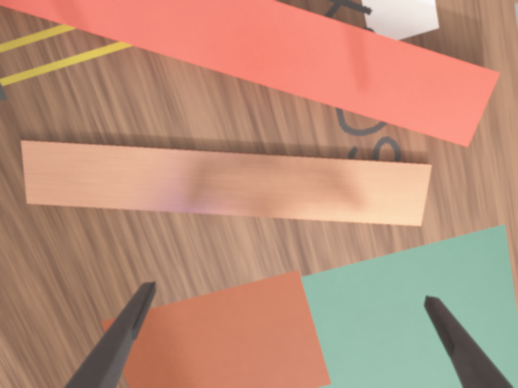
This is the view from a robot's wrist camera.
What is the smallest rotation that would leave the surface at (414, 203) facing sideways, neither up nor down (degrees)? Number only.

90

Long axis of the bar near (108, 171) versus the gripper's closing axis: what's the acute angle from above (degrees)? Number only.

1

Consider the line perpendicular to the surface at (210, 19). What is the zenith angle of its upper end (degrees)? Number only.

0

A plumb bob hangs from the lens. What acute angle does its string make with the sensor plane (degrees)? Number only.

73

